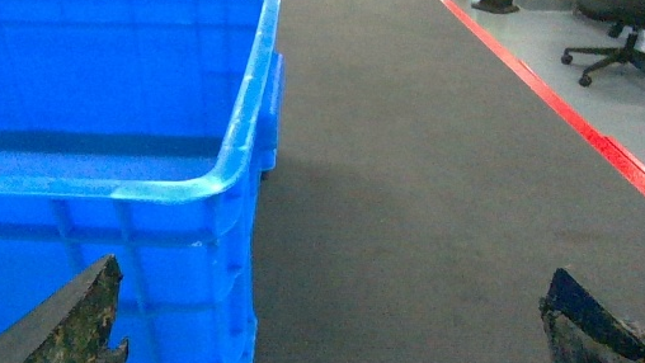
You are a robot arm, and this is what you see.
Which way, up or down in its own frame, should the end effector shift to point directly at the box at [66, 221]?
down
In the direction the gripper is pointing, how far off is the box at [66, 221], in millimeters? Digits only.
99
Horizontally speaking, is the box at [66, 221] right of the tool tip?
No
